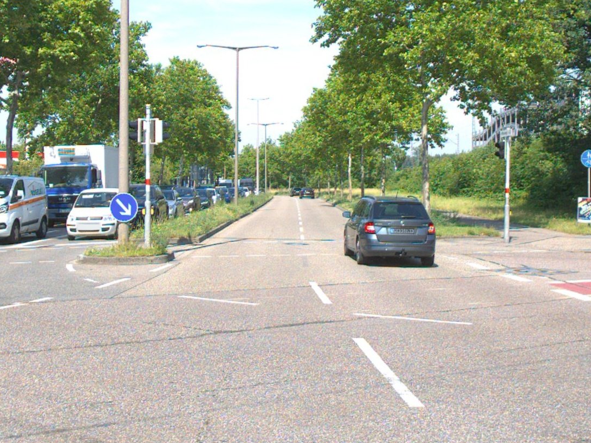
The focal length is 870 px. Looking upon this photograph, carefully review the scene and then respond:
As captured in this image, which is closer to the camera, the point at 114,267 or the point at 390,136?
the point at 114,267

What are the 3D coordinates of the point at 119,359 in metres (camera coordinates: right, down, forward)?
(-1.63, 1.22, 8.09)

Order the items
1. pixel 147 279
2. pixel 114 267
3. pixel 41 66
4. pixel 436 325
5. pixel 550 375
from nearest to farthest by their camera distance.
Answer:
1. pixel 550 375
2. pixel 436 325
3. pixel 147 279
4. pixel 114 267
5. pixel 41 66

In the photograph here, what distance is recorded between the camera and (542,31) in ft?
106

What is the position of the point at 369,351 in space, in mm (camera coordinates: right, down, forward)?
(711, 1192, 8504)

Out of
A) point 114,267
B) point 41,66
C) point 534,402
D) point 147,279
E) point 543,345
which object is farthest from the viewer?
point 41,66

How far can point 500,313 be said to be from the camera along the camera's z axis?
1152 centimetres

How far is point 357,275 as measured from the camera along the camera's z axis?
16.6 metres

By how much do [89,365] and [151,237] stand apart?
47.1 feet

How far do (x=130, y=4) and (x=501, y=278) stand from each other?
31.4 feet

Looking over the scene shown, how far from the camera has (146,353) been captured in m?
8.42

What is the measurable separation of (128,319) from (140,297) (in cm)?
246

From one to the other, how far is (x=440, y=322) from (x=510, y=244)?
17451mm

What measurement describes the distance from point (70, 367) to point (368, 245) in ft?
36.4

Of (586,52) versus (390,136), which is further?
(390,136)

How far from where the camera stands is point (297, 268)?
1783cm

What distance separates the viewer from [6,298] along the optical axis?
500 inches

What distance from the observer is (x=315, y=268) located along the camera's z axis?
58.5 feet

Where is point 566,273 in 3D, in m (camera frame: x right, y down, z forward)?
(5.35, 0.98, 17.62)

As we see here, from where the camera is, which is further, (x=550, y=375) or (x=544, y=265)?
(x=544, y=265)

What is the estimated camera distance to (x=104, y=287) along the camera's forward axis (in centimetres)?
1413

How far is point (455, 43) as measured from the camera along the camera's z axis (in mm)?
30798

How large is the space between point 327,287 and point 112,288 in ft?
11.4
